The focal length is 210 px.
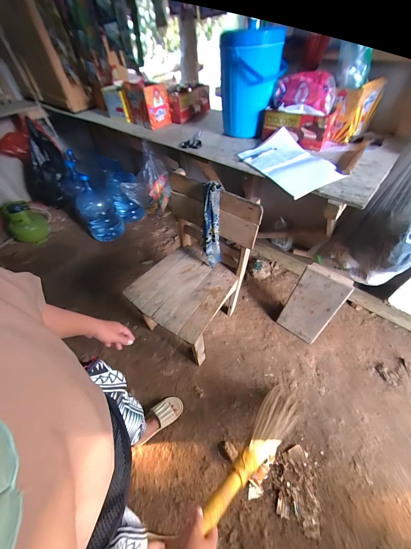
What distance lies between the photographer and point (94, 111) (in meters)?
1.336

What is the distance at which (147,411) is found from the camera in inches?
40.09

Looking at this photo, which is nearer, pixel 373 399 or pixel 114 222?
pixel 373 399

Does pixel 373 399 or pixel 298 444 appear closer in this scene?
pixel 298 444

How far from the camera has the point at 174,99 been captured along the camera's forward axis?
1039mm

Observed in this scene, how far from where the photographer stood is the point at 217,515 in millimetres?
425

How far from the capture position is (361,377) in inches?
43.55

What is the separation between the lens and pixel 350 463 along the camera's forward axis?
89.1 centimetres

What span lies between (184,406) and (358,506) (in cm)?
76.4

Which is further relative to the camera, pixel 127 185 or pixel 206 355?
pixel 206 355

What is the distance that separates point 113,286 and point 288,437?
1625mm

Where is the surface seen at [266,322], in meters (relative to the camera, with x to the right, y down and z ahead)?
(0.369, 0.292, 1.298)

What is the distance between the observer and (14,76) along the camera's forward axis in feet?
5.306

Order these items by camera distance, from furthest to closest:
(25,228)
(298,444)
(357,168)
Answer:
(25,228) → (298,444) → (357,168)

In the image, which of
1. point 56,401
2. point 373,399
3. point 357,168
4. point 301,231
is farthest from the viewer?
point 301,231

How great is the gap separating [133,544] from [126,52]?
1.662 m

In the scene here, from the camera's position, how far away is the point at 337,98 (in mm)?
740

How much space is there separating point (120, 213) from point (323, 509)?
2190mm

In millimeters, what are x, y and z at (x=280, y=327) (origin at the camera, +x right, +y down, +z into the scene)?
(446, 312, 1269)

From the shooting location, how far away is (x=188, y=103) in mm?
1096

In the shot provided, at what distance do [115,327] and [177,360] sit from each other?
717 millimetres

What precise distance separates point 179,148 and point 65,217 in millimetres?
1646

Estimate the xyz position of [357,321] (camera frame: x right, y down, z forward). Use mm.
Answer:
(914, 280, 1286)
